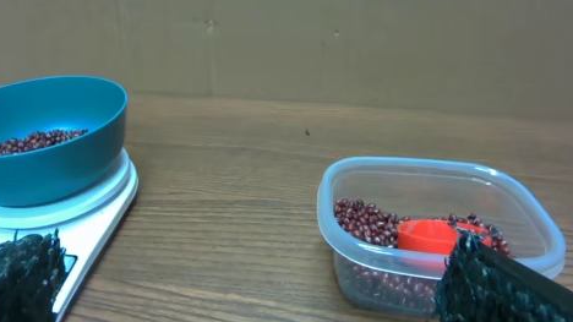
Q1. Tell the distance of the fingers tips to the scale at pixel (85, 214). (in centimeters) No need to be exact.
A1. 30

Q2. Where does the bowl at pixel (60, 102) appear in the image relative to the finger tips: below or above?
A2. above

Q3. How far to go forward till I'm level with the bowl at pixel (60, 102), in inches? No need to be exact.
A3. 13

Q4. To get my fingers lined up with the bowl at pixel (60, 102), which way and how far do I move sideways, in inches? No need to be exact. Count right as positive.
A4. -9

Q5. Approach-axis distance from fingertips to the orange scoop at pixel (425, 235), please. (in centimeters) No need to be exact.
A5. 15

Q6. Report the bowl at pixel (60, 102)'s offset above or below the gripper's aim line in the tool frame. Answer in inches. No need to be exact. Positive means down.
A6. 4

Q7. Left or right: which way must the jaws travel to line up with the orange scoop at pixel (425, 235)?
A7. right

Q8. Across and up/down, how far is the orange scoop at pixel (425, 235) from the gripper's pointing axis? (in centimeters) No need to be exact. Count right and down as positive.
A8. (12, 13)

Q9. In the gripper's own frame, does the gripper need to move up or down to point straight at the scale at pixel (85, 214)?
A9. down

